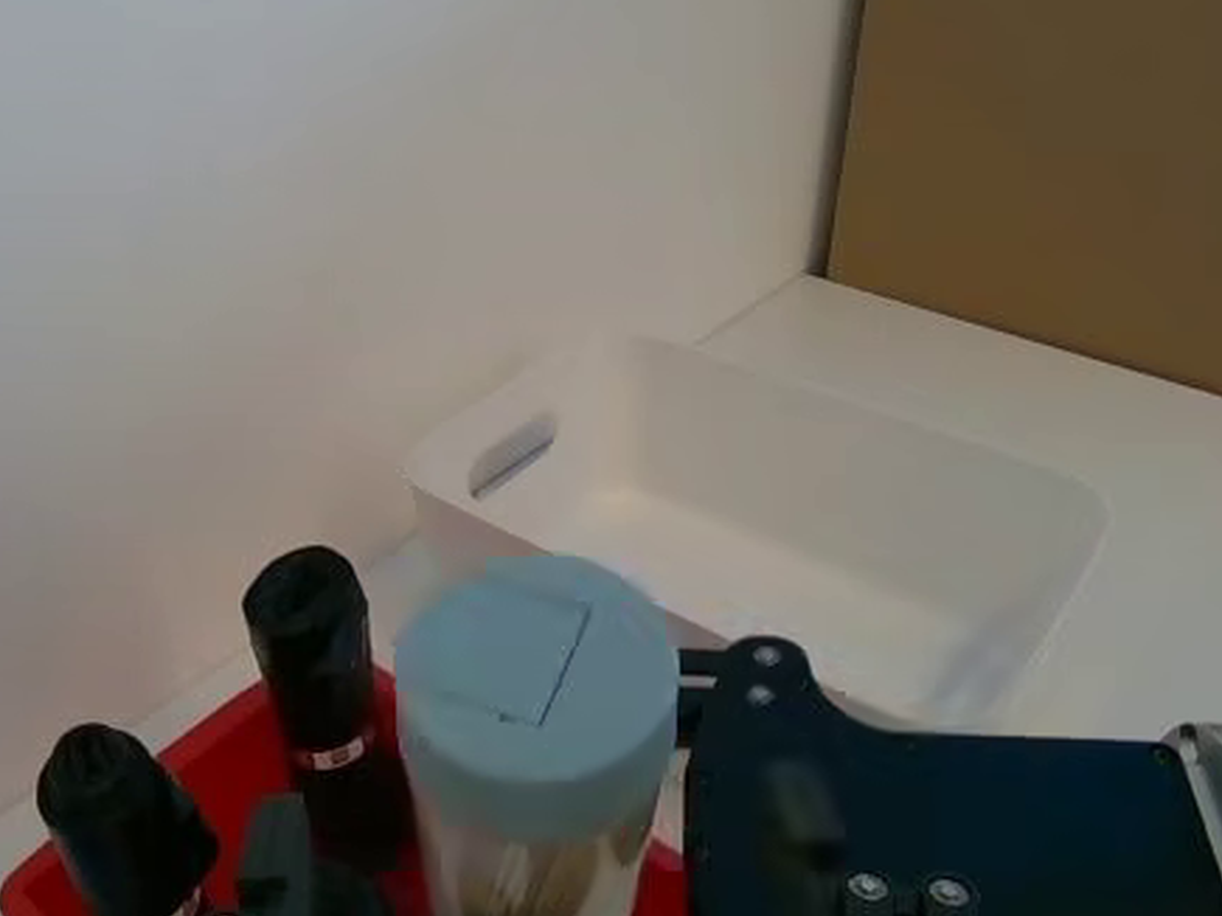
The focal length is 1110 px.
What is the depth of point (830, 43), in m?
0.88
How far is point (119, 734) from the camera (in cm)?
35.9
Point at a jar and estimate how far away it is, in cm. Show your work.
Position in the image: (537, 675)
Edges: (399, 712), (661, 776)
Size in pixels = √((661 − 399)² + (776 − 712)²) = 270 px
Physical size ≈ 4.6 cm
Distance from the camera = focal length × physical size ÷ size in pixels = 1110 × 4.6 ÷ 270 = 18.9 cm
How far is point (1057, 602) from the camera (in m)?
0.49
